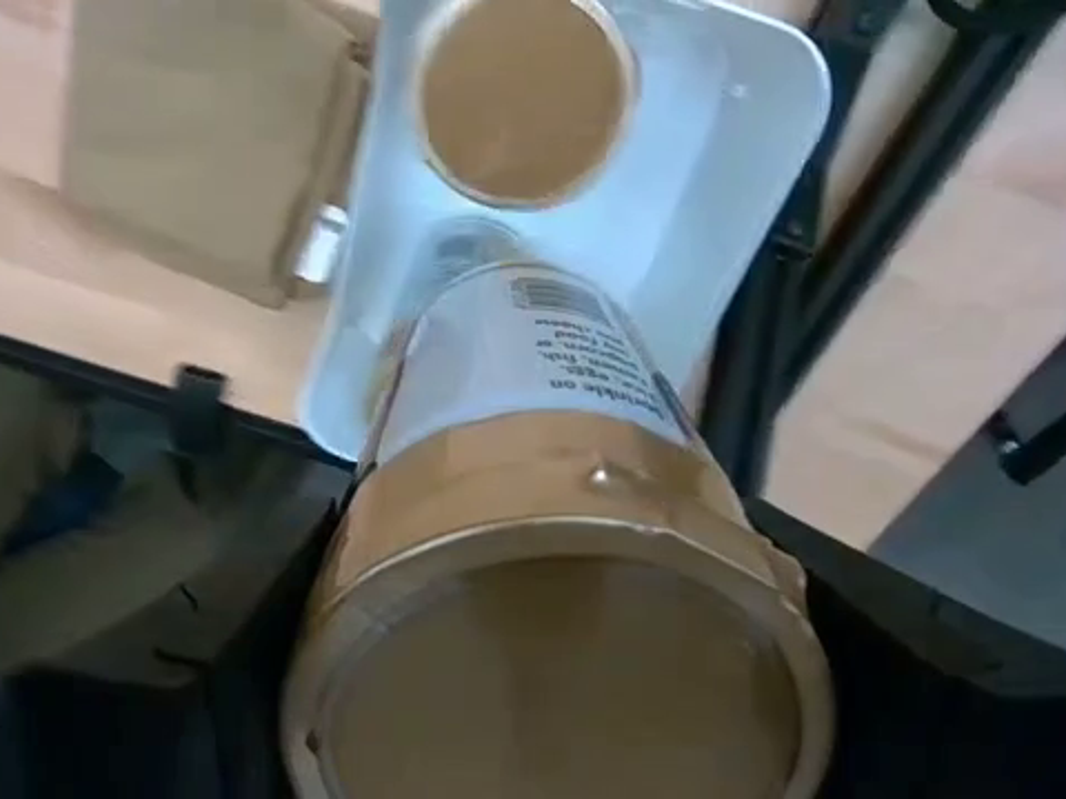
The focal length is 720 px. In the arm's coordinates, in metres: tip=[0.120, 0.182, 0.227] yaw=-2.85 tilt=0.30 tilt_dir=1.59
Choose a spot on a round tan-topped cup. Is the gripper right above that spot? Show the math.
Round tan-topped cup: pixel (556, 622)
Spot straight below the gripper: (538, 525)
Offset right in the image: about 0.001 m
Offset up in the image: about 0.018 m (measured parallel to the ground, though from here the point appears below the landing spot)
Image right, in the arm's axes = (cos(yaw), sin(yaw)) = (cos(-2.85), sin(-2.85)) = (-0.958, -0.287)
Image up, in the arm's axes = (-sin(yaw), cos(yaw)) = (0.287, -0.958)
Move = offset right * image right + offset up * image up = 0.001 * (-0.958, -0.287) + 0.018 * (0.287, -0.958) = (0.004, -0.018) m
Target = tip + move = (0.120, 0.182) + (0.004, -0.018) = (0.124, 0.164) m
Length of the move = sqrt(0.004^2 + (-0.018)^2) = 0.018 m
Lined up (within 0.02 m)? 0.018 < 0.02, so yes
